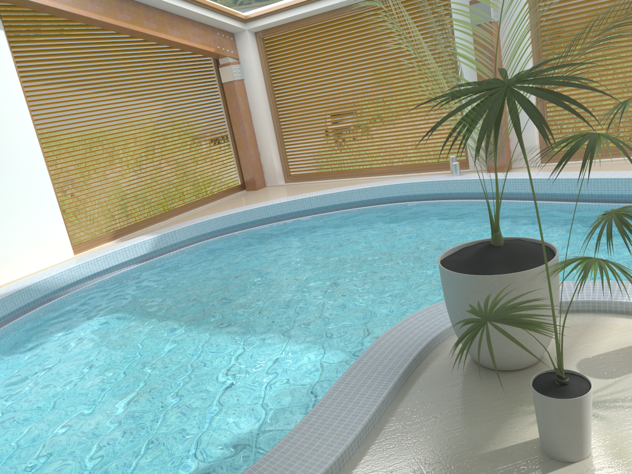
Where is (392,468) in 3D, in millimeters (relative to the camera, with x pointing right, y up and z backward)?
(357, -1078, -2545)

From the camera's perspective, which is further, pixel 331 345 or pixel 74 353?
pixel 74 353

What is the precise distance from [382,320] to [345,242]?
2.63 metres

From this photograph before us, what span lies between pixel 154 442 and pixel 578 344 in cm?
274

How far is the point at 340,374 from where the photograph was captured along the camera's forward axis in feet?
13.1

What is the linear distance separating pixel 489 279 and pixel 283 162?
28.5 feet

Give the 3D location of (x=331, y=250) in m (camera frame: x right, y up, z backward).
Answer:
(0.19, -0.17, -7.03)

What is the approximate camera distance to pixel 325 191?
9194 mm

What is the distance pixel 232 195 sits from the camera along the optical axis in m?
11.0

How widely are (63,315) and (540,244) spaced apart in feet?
18.0

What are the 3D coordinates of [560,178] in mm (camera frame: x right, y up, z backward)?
(3153, 752, -7053)

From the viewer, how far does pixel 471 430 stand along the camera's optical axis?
2704 mm

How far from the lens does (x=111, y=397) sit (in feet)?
14.1

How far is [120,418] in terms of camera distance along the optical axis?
396 centimetres

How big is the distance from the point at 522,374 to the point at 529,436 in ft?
1.81

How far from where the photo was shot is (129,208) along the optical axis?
15.6 meters

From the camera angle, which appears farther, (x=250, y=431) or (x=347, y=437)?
(x=250, y=431)

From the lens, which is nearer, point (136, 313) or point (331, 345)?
point (331, 345)

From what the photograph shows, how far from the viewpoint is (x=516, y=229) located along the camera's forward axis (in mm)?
6424

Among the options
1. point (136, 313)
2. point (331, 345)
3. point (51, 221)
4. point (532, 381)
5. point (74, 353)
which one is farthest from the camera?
point (51, 221)

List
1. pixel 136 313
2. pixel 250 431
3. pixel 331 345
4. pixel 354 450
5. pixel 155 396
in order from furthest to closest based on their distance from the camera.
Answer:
pixel 136 313 → pixel 331 345 → pixel 155 396 → pixel 250 431 → pixel 354 450

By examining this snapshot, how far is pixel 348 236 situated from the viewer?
7530 mm

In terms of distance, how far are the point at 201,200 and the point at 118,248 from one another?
287 centimetres
